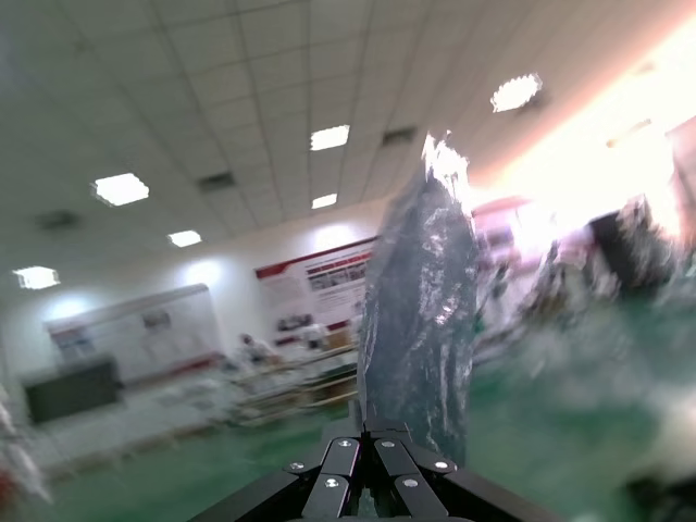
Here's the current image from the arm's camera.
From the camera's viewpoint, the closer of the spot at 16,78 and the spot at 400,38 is the spot at 16,78.
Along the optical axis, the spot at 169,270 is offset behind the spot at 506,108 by 2.0 m.
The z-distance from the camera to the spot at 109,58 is 3.4 m.
